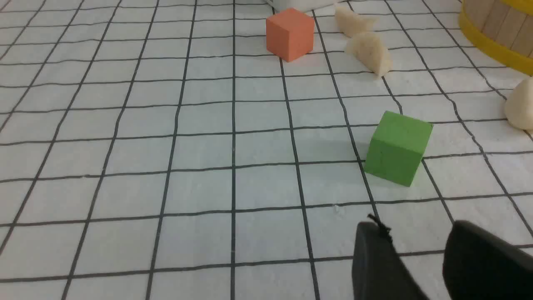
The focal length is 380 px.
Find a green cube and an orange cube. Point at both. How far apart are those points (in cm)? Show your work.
Green cube: at (400, 138), depth ≈ 26.0 cm
Orange cube: at (289, 25), depth ≈ 37.5 cm
Difference in the image plane ≈ 13.7 cm
Depth difference = 37.5 − 26.0 = 11.5 cm
Total distance = √(difference in the image plane² + depth difference²) = √(13.7² + 11.5²) = 17.9 cm
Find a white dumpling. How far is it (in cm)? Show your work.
Pixel: (365, 47)
Edge pixels: (353, 37), (392, 66)
Size in the image = √((392 − 353)² + (66 − 37)²) = 49 px
Real size ≈ 5.2 cm
Distance = focal length × real size ÷ size in the image = 380 × 5.2 ÷ 49 = 40.3 cm
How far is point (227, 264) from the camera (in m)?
0.231
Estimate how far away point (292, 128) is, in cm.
32.0
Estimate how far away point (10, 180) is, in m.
0.279
